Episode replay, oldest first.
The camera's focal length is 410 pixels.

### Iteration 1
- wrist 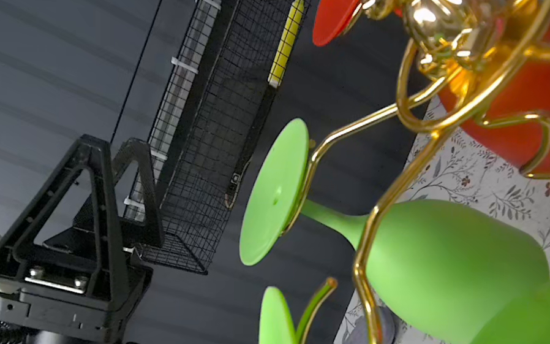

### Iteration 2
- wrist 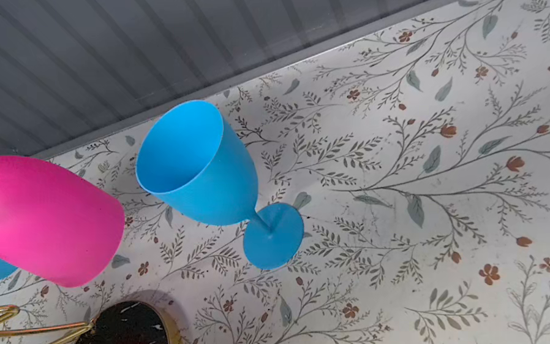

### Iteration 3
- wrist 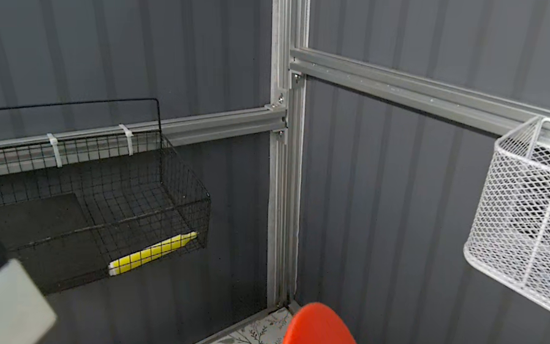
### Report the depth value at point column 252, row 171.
Around 76.9 centimetres.

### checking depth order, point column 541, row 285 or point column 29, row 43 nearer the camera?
Point column 541, row 285.

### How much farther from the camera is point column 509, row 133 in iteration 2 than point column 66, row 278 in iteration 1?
17.5 centimetres.

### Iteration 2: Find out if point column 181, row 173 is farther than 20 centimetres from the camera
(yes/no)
Yes.

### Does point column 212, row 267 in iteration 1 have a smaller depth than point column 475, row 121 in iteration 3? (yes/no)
No.

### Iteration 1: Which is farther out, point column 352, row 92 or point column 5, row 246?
Point column 352, row 92.

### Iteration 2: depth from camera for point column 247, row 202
Around 36.2 centimetres.

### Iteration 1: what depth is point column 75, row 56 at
Around 61.1 centimetres.

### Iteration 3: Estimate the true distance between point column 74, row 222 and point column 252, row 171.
Around 31.9 centimetres.

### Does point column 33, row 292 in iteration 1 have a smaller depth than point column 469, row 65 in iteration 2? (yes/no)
Yes.

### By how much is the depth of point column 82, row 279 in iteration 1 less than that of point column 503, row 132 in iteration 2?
18.3 centimetres.

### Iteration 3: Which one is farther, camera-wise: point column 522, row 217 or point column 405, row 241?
Point column 405, row 241.

